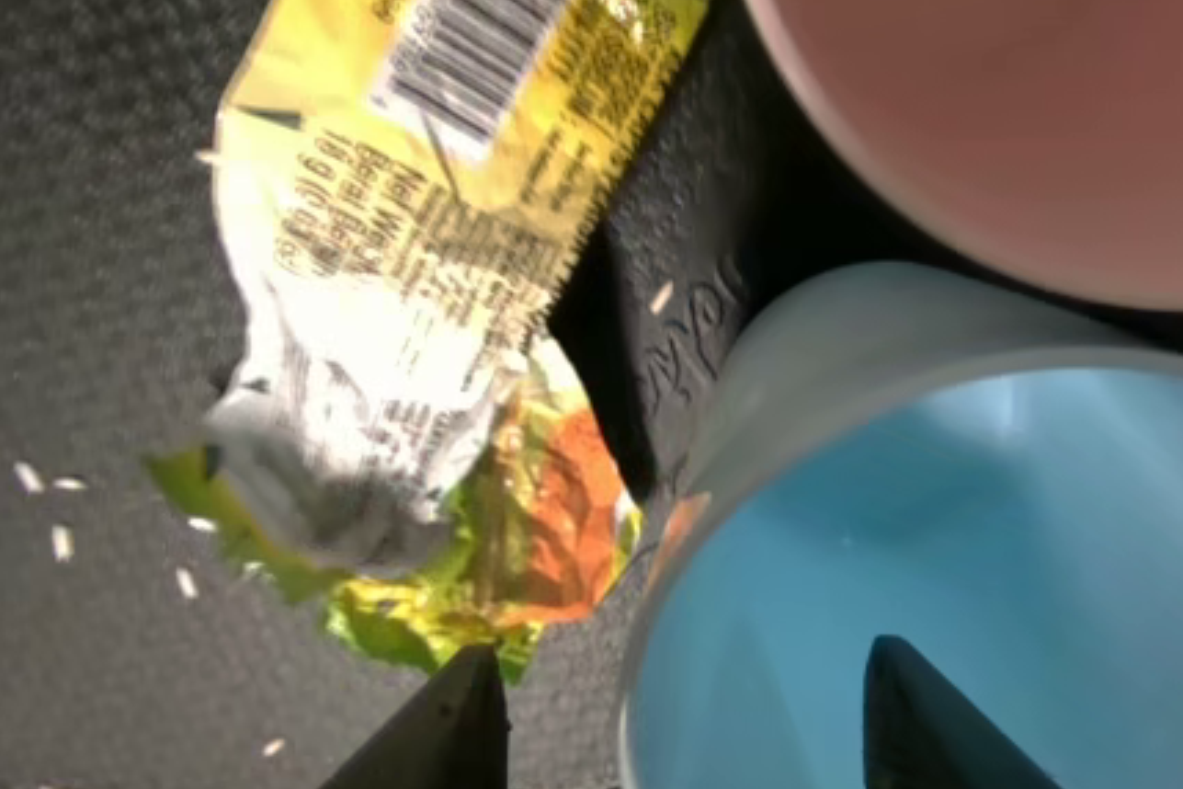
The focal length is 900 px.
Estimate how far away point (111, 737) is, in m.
0.19
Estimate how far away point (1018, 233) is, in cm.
6.9
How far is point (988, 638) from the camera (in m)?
0.14
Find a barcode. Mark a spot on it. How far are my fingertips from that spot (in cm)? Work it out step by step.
Where the fingertips would meet: at (682, 716), depth: about 9.5 cm
Barcode: at (475, 37), depth: about 12.1 cm
Forward = object depth - fingertip depth = 12.1 - 9.5 = 2.6 cm
Right of the fingertips: about -2.8 cm
Down from the fingertips: about -8.2 cm
Total distance = sqrt(forward^2 + right^2 + down^2) = sqrt(2.6^2 + (-2.8)^2 + (-8.2)^2) = 9.0 cm
